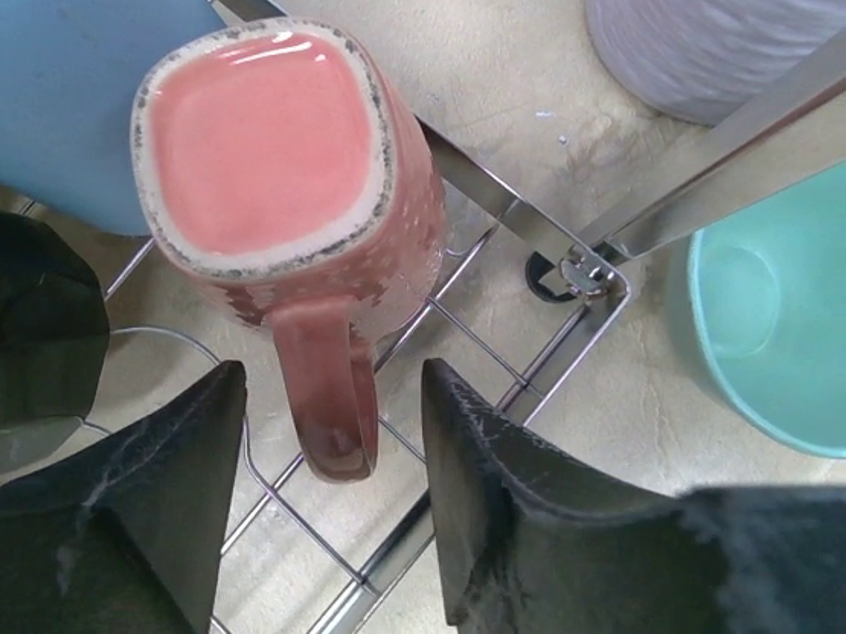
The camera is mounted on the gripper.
Suppose the picture is reflected across a vertical line. Would the teal cup @ [756, 294] then sit to the left or right of the pink cup @ [288, 180]?
left
If you walked around to the far side and faced the camera, would the teal cup @ [756, 294] be on your left or right relative to the pink cup @ [288, 180]?
left
If you index the photo as a matrix with rows counted from the top, does the pink cup @ [288, 180] sit in an earlier row than the teal cup @ [756, 294]?
yes
